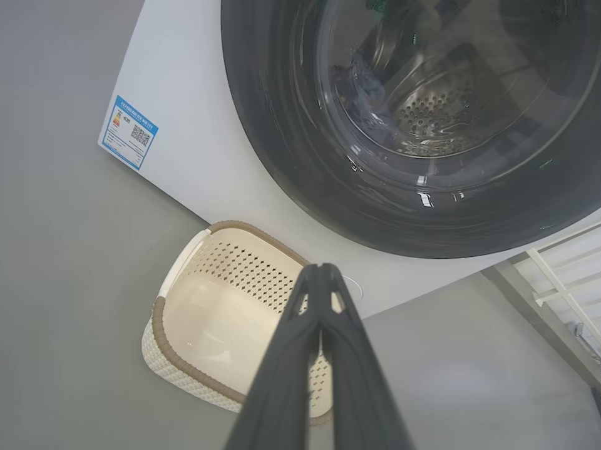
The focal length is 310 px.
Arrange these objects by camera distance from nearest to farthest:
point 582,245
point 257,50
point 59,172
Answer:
point 257,50 < point 59,172 < point 582,245

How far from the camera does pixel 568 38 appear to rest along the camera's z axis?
0.815ft

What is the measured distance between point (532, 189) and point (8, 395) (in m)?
0.596

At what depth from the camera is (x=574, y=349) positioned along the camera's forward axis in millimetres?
1381

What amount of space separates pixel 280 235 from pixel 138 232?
0.214m

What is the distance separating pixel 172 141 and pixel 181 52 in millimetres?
128

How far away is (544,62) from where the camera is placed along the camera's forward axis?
0.270 meters

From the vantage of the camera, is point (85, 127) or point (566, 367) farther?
point (566, 367)

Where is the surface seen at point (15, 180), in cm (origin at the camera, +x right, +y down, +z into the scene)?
(-36.9, -5.8, 41.2)

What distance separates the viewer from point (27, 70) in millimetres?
486

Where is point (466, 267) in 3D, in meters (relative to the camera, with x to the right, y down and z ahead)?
(0.258, 0.067, 0.457)

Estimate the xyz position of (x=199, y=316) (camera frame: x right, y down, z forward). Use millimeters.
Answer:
(-151, 139, 476)

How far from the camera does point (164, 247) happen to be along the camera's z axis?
0.497 metres

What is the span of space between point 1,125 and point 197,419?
0.479 meters

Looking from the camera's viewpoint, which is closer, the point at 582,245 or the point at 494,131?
the point at 494,131

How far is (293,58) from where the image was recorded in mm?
316

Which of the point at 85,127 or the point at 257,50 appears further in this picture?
the point at 85,127

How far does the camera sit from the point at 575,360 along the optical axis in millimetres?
1380

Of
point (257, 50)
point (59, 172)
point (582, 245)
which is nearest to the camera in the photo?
point (257, 50)

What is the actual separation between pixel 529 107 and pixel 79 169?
59.9cm

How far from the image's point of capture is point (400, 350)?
72.7 centimetres

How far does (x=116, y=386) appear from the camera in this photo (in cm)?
37.6

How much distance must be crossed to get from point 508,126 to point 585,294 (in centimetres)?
153.5
